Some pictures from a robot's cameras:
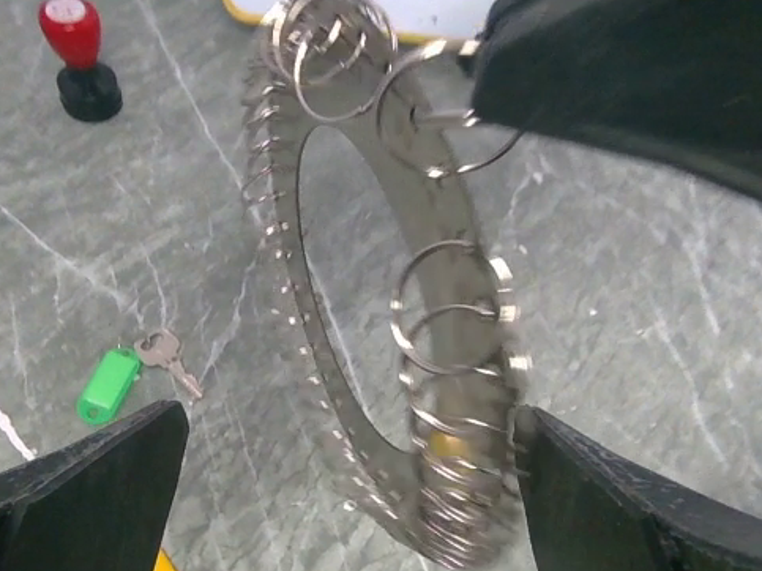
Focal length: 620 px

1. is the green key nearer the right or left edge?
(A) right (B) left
(B)
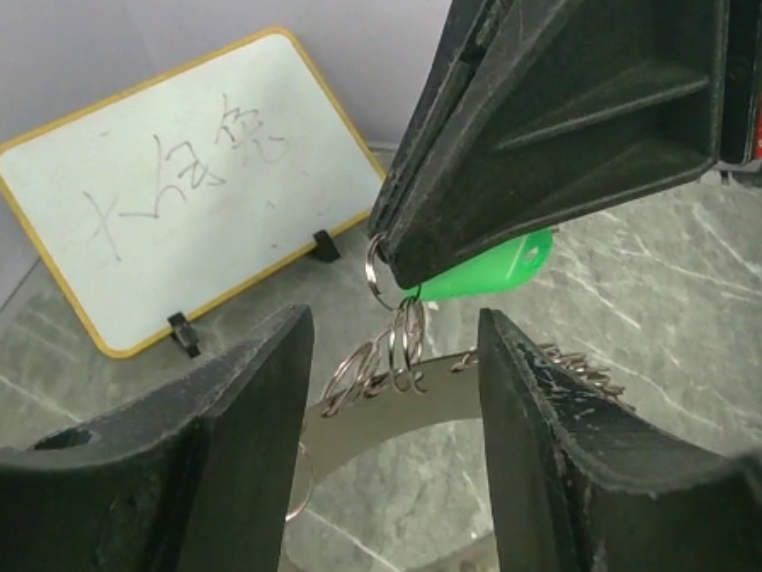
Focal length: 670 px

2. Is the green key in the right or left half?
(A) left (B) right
(B)
